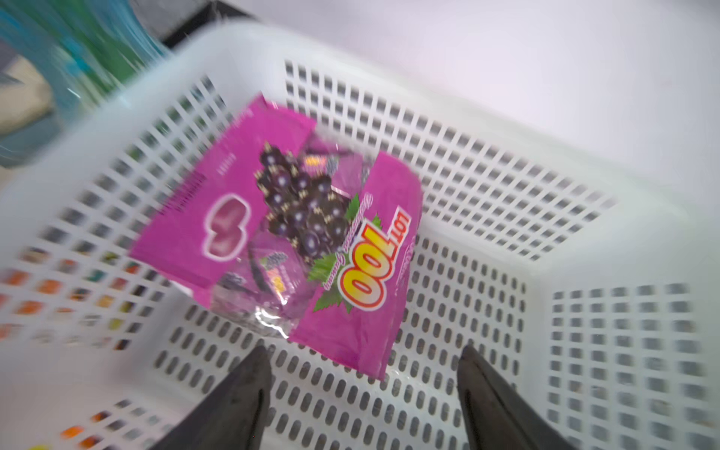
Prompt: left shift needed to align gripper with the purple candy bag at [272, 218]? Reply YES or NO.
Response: YES.

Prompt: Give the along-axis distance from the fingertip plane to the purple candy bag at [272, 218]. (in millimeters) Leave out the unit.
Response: 80

